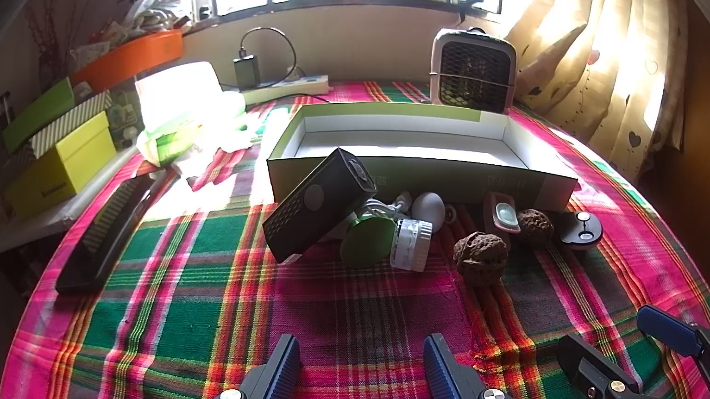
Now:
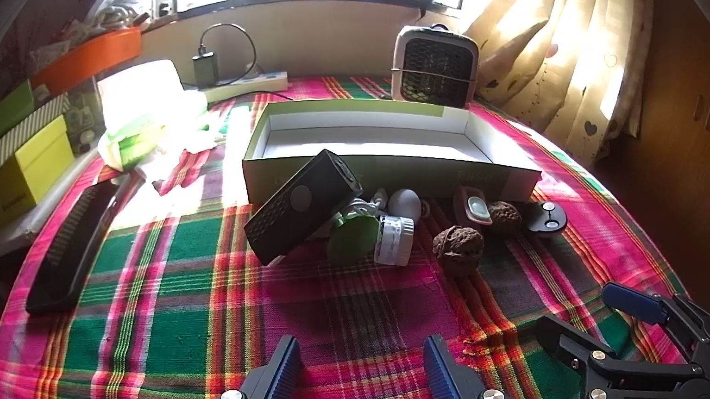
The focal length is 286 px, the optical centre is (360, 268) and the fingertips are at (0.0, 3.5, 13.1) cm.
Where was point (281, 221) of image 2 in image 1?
[295, 219]
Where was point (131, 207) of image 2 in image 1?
[164, 200]
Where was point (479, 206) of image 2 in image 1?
[507, 213]
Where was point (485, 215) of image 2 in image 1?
[513, 223]
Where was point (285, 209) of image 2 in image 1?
[299, 208]
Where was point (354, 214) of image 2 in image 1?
[368, 216]
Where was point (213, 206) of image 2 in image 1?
[240, 204]
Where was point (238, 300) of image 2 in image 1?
[251, 295]
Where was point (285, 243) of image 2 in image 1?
[299, 242]
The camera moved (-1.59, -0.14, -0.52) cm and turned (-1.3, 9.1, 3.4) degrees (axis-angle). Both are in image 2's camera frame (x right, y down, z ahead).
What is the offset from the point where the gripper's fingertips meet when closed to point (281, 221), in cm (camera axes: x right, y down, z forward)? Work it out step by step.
In image 1: (295, 219)
Lens distortion: small
Corrected for the turn = (295, 219) rotated by (1.3, -9.1, -3.4) degrees = (241, 215)
Parallax in x = 241 - 281 = -40 px
Pixels from centre = 241 - 360 = -119 px
Depth = (focal length × move right - pixels from centre × move ahead) / parallax = (286 × (-1.59) - (-119) × (-0.52)) / (-40) = (-454.74 - 61.88) / (-40) = -516.62 / (-40) = 12.9 cm
Right of the camera ≈ -3.7 cm
Down from the camera ≈ -2.2 cm
From the fingertips = (right, down, depth) - fingertips = (-3.7, -2.2, 12.9) - (0.0, 3.5, 13.1) = (-3.7, -5.7, -0.2) cm
Is that point where the fingertips would close? no
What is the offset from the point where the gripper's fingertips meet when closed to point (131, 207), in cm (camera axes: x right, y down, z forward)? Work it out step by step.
In image 1: (164, 200)
Lens distortion: too large to triangulate
Depth by eye ≈ 18.8 cm
Right of the camera ≈ -20.3 cm
Down from the camera ≈ -5.5 cm
From the fingertips = (right, down, depth) - fingertips = (-20.3, -5.5, 18.8) - (0.0, 3.5, 13.1) = (-20.3, -9.0, 5.7) cm
Is that point where the fingertips would close? no
